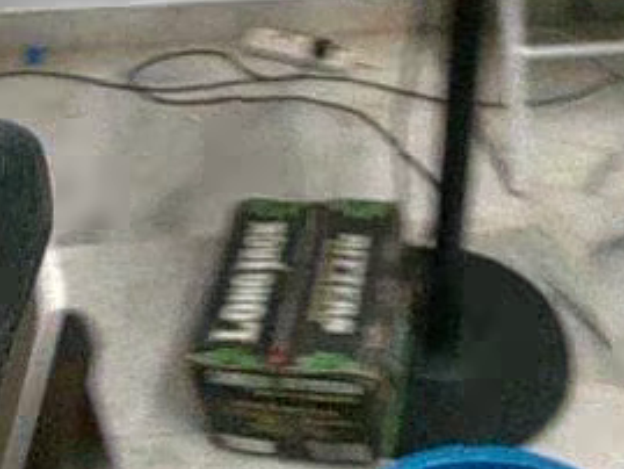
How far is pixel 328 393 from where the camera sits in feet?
2.90

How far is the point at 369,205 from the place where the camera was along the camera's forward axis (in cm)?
99.8

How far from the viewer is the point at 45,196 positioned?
10.0 centimetres

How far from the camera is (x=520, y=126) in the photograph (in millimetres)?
1215

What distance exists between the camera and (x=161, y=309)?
1.10 meters

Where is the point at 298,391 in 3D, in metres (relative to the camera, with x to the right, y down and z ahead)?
(-0.014, 0.142, 0.888)

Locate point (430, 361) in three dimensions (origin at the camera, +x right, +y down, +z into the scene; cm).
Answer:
(12.4, 13.2, 103.1)

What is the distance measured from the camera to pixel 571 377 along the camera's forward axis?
1.03 metres

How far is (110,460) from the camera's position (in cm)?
66.0

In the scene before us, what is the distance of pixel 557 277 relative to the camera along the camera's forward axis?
1.13 metres

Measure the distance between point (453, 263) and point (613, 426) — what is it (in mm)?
235

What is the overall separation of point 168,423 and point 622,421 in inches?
18.28

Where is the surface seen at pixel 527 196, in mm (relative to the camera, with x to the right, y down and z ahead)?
(276, -50, 1227)

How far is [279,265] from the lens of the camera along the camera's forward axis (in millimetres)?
957
